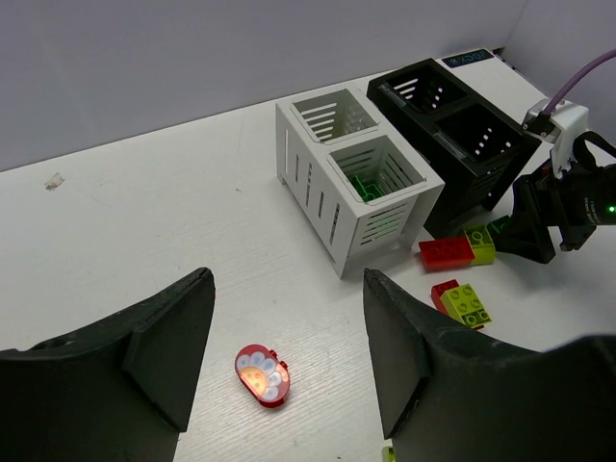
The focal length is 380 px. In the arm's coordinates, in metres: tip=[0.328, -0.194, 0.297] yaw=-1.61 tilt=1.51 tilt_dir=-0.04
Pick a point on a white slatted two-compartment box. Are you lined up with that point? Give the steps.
White slatted two-compartment box: at (313, 192)
Where the gripper would land if lowered straight down: (282, 417)
Offset right in the image ≈ 0.027 m
Offset up in the image ≈ 0.229 m
Image right, in the arm's axes = (cos(yaw), sin(yaw)) = (cos(-1.61), sin(-1.61)) = (-0.039, -0.999)
Image up, in the arm's axes = (-sin(yaw), cos(yaw)) = (0.999, -0.039)
Move = offset right × image right + offset up × image up = 0.027 × (-0.039, -0.999) + 0.229 × (0.999, -0.039) = (0.228, -0.036) m
Target = tip + move = (0.328, -0.194) + (0.228, -0.036) = (0.556, -0.230) m
Length of the move = √(0.228² + (-0.036)²) = 0.231 m
Lined up (within 0.02 m)? 0.231 ≥ 0.02, so no
